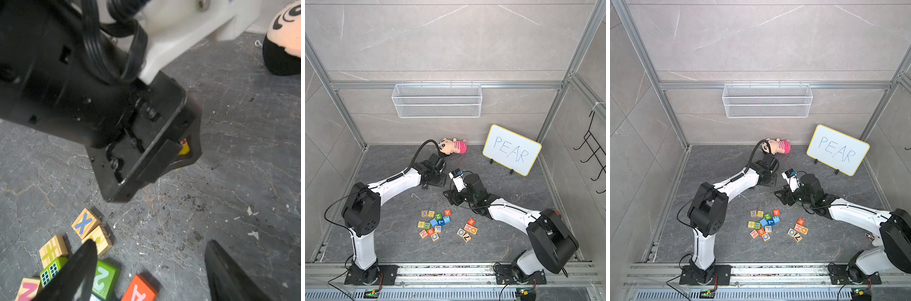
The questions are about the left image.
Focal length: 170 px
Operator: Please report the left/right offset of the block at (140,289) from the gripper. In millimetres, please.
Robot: 15 mm to the left
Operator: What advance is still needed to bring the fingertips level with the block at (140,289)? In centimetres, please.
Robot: 4 cm
